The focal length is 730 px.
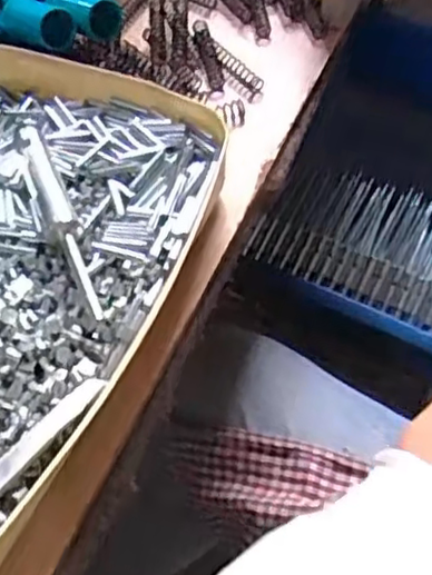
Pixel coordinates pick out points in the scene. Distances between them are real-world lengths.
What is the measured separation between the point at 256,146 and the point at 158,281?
149mm

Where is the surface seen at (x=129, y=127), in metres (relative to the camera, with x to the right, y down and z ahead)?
(-0.052, -0.096, 0.428)

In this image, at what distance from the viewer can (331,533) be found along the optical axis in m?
0.283

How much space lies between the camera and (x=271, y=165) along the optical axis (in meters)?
0.462

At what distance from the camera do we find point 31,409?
32.0 centimetres

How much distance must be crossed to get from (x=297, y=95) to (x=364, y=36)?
25.8cm

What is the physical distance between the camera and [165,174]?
40.2 cm

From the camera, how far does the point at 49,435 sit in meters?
0.312

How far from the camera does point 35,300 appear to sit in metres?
0.356

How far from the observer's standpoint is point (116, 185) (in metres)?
0.399

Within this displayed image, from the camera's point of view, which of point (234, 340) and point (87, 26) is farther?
point (234, 340)

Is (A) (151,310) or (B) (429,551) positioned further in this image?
(A) (151,310)

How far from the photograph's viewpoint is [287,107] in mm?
490

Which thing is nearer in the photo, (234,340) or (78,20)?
(78,20)

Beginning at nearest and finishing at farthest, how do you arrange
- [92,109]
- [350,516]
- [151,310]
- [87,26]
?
[350,516], [151,310], [92,109], [87,26]

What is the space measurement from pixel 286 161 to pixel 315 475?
20.0 cm

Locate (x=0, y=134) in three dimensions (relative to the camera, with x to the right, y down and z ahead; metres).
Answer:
(-0.135, -0.096, 0.446)

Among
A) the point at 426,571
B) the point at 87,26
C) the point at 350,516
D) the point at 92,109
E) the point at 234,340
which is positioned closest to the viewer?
the point at 426,571

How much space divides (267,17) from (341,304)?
0.820 ft

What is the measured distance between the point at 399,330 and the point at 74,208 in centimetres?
33.1

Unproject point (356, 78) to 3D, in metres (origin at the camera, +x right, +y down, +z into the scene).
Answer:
(0.151, -0.224, 0.761)

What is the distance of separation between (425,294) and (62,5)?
0.394m

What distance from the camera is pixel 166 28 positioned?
21.49 inches
